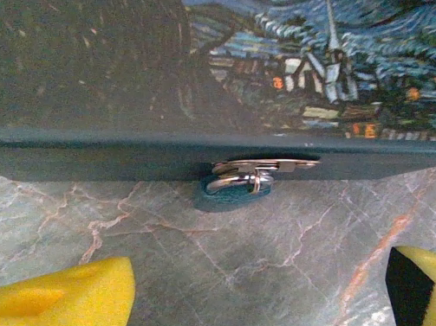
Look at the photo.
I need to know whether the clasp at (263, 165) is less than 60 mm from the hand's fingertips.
yes
